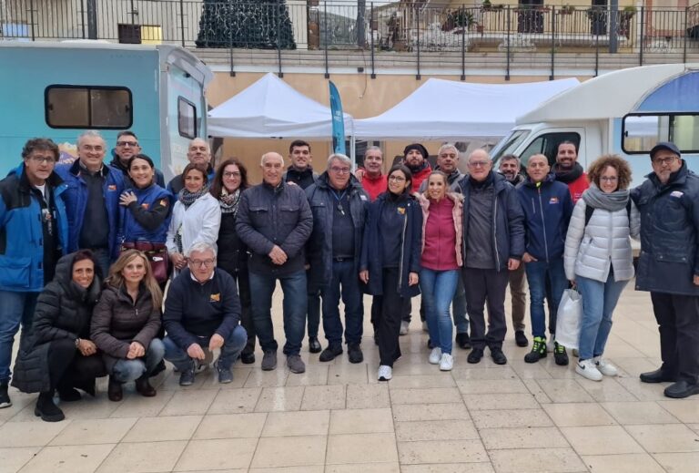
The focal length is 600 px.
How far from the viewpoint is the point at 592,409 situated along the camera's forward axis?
4.08m

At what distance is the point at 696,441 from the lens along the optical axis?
3.58m

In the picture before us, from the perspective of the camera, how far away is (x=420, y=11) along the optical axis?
16453 millimetres

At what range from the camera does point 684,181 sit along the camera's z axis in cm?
414

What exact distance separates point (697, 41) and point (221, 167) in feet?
56.4

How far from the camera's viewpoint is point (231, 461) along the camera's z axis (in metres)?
3.43

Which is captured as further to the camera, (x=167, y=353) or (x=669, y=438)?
(x=167, y=353)

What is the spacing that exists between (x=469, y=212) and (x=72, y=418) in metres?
3.29

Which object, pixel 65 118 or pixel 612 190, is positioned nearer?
pixel 612 190

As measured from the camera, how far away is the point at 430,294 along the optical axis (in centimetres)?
501

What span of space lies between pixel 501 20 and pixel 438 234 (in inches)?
581

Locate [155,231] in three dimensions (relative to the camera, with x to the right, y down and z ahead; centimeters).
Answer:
(-153, -4, 472)

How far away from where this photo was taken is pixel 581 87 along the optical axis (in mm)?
8141

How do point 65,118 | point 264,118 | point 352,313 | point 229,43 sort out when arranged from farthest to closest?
point 229,43, point 264,118, point 65,118, point 352,313

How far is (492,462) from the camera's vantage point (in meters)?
3.36

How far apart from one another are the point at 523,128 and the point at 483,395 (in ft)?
17.6

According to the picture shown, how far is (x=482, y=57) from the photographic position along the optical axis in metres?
15.4

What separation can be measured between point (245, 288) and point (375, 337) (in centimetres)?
133

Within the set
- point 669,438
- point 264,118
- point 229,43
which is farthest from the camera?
point 229,43

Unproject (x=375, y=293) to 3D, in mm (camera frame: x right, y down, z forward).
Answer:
(210, 456, 4848)

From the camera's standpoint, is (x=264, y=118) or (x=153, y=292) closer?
(x=153, y=292)

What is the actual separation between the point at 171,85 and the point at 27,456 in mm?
5091

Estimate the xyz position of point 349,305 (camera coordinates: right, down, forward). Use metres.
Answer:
(0.00, 0.59, 5.14)
